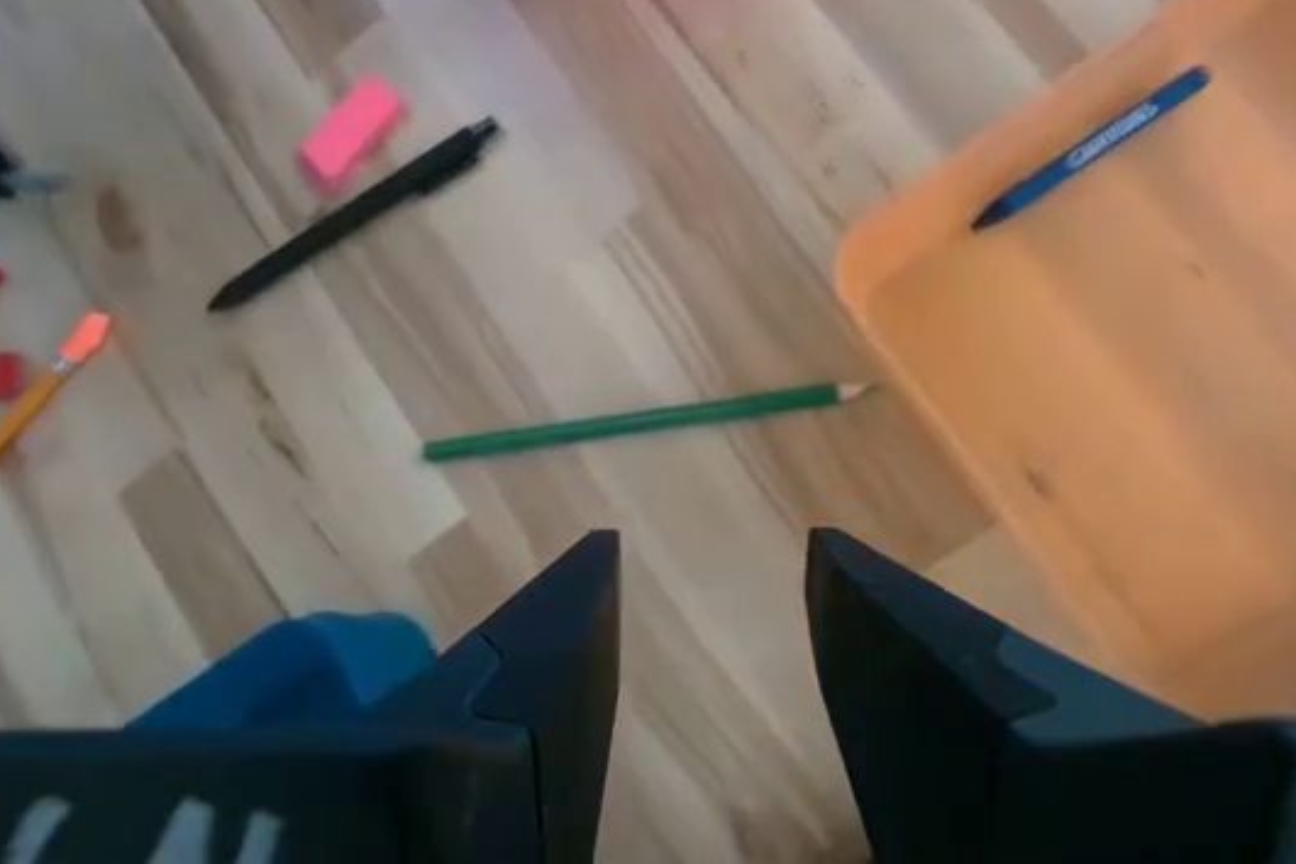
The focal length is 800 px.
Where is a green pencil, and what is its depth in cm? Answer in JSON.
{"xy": [645, 425], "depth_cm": 30.1}
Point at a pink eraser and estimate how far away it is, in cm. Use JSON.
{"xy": [352, 128], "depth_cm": 32.5}
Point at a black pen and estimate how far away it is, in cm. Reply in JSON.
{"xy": [352, 211], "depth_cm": 32.3}
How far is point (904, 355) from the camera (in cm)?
28.6
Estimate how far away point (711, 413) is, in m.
0.297
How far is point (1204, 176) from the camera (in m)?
0.269
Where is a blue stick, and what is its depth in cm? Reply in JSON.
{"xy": [1092, 147], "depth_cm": 26.9}
